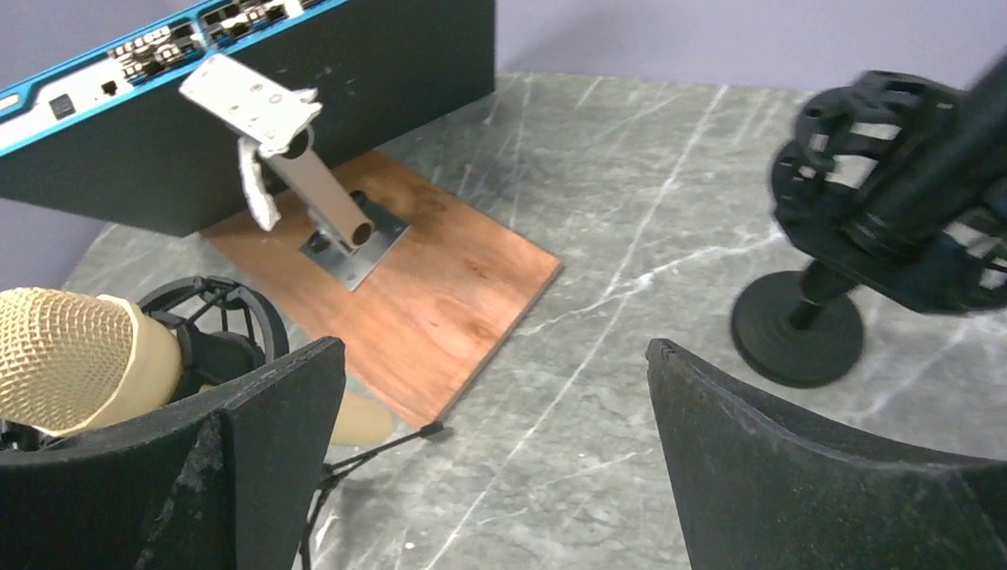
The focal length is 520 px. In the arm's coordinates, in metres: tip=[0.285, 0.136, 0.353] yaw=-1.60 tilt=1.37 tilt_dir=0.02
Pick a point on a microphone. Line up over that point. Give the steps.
Microphone: at (59, 356)
Where the gripper would land: (591, 488)
Offset right in the image ≈ -0.138 m
Offset up in the image ≈ 0.002 m
Image right, in the arm's axes = (cos(yaw), sin(yaw)) = (cos(-1.60), sin(-1.60)) = (-0.029, -1.000)
Image up, in the arm's axes = (-sin(yaw), cos(yaw)) = (1.000, -0.029)
Move = offset right · image right + offset up · image up = -0.138 · (-0.029, -1.000) + 0.002 · (1.000, -0.029) = (0.006, 0.138) m
Target = tip + move = (0.285, 0.136) + (0.006, 0.138) = (0.291, 0.274) m
Length of the move = √(0.006² + 0.138²) = 0.138 m
Lined up before moving (within 0.02 m)? 0.138 ≥ 0.02, so no
